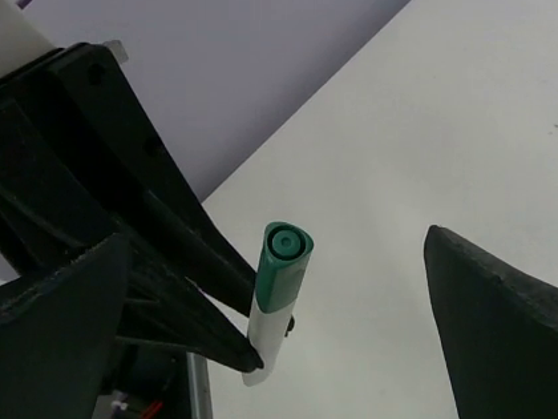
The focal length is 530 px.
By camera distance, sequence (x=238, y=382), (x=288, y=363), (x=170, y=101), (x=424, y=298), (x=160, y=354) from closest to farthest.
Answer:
(x=424, y=298) → (x=288, y=363) → (x=238, y=382) → (x=160, y=354) → (x=170, y=101)

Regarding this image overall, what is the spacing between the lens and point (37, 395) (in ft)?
0.324

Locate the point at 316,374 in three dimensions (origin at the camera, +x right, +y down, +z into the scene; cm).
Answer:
(3.4, 14.5, 47.2)

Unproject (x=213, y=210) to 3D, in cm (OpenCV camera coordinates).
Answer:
(-9.4, 0.1, 76.1)

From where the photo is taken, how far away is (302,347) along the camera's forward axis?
50.1cm

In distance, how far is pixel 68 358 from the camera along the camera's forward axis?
0.112 m

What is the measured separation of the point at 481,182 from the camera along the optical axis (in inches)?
17.55

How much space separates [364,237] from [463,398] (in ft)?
1.312

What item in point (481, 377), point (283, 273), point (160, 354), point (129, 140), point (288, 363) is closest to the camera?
point (481, 377)

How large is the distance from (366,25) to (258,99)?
18.6cm

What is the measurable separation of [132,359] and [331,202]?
10.87 inches

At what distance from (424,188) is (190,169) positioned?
16.98 inches

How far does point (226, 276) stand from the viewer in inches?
7.31

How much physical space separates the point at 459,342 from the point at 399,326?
32.9 centimetres

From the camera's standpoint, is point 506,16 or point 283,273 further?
point 506,16

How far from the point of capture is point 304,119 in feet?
2.323

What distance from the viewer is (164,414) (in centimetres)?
58.9

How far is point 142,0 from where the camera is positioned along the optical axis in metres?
0.651

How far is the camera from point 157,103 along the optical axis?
741mm

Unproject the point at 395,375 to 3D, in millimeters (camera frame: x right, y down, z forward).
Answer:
(91, 129, 415)

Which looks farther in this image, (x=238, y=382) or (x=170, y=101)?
(x=170, y=101)

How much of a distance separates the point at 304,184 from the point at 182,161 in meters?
0.257

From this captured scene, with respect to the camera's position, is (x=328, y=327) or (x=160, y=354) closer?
(x=328, y=327)
